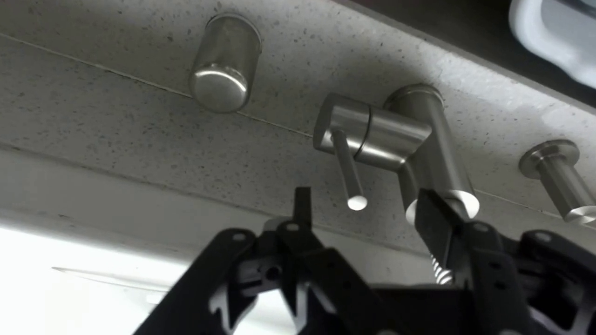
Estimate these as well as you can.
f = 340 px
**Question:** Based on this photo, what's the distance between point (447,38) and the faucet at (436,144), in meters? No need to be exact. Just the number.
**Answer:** 0.10

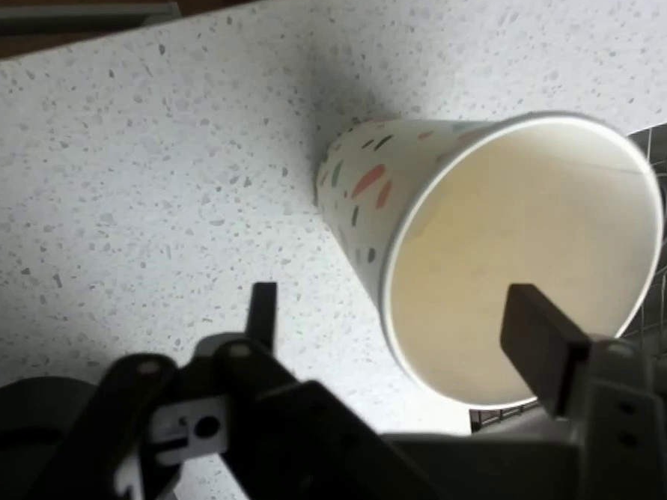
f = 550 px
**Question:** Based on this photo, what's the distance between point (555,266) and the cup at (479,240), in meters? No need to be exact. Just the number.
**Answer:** 0.04

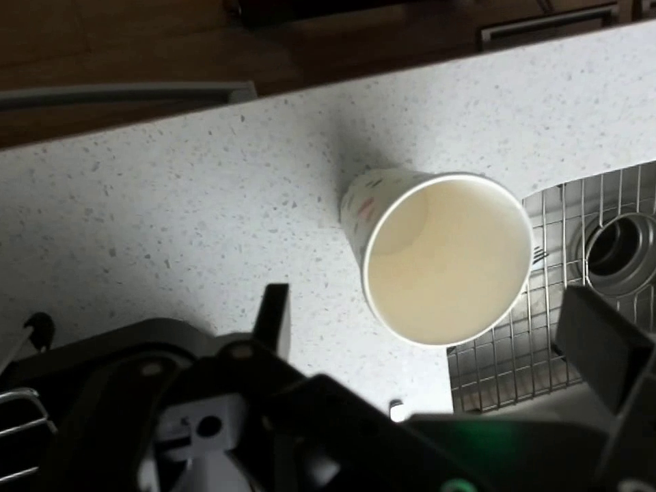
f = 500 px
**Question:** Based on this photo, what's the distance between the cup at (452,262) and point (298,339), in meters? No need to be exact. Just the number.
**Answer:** 0.13

